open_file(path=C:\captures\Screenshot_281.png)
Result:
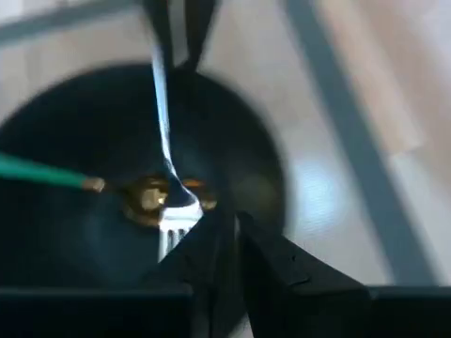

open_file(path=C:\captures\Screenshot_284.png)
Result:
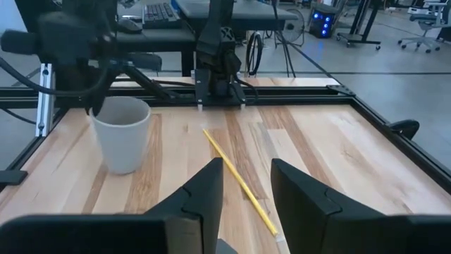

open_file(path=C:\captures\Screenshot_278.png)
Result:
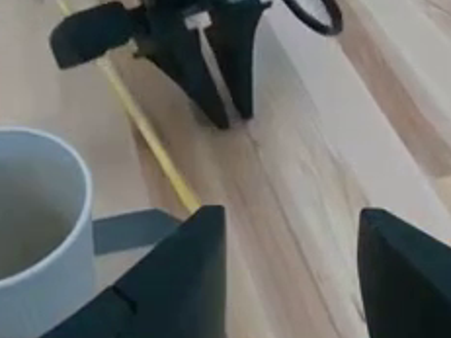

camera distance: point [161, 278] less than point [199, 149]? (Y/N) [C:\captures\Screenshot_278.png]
Y
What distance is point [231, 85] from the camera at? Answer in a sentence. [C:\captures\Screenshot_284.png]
The distance from the camera to point [231, 85] is 58.9 centimetres.
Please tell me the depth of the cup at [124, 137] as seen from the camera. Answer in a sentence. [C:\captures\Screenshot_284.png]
The cup at [124, 137] lies at roughly 34.2 centimetres from the camera.
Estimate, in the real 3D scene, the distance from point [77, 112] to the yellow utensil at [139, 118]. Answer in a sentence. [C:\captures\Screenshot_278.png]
Going straight from point [77, 112] to the yellow utensil at [139, 118] covers 4.4 centimetres.
